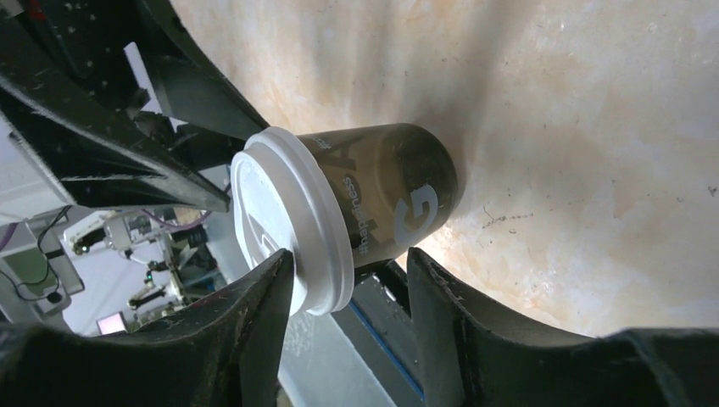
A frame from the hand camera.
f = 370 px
Q: is the spot at pixel (x=411, y=209) further away than 8cm from cam
Answer yes or no.
A: yes
Q: What's the range from the camera to the spot at pixel (x=549, y=153)?
A: approx. 15.4cm
Q: What's the distance to the spot at pixel (x=80, y=44) from the camera position?
A: approx. 17.4cm
Q: Does the spot at pixel (x=371, y=136) fall at a range of less than 9cm from the camera? Answer yes or no.
A: no
Q: is the spot at pixel (x=151, y=328) behind the spot at pixel (x=549, y=362) depth-wise
Answer yes or no.
A: yes
